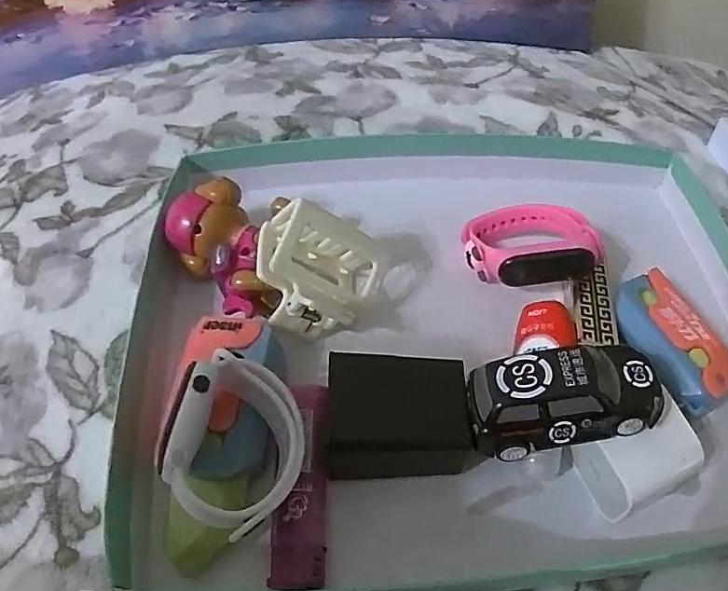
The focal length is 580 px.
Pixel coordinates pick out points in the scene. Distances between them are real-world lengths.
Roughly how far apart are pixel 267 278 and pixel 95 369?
3.84 inches

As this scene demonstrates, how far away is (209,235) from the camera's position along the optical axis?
0.259 m

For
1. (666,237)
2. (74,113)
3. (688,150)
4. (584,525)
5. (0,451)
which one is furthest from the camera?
(74,113)

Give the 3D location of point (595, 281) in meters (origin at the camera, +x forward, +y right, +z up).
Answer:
(0.256, 0.108, 0.010)

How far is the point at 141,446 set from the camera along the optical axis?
0.685 feet

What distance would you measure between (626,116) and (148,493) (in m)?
0.403

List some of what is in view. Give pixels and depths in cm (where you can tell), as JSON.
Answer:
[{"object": "black toy car", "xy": [568, 400], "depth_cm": 17.9}, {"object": "white watch", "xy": [227, 442], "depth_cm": 20.0}, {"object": "pink band", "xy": [530, 246]}, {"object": "cream plastic basket", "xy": [322, 265], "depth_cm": 23.8}, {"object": "black box", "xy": [397, 414], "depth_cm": 19.7}, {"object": "pink doll", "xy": [209, 230], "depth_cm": 25.9}]

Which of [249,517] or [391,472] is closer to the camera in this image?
[249,517]

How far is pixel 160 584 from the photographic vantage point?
0.181m

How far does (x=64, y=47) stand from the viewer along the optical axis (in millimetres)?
453

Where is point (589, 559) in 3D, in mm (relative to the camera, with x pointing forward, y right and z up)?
(187, 86, -95)

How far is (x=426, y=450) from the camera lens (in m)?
0.191

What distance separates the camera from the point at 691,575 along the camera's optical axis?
0.181 m

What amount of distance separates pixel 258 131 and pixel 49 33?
10.95 inches

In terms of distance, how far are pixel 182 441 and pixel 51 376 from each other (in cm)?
12.6

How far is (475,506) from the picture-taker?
0.202 m

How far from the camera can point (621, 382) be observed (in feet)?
0.606

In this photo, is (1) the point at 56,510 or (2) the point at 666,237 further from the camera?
(2) the point at 666,237
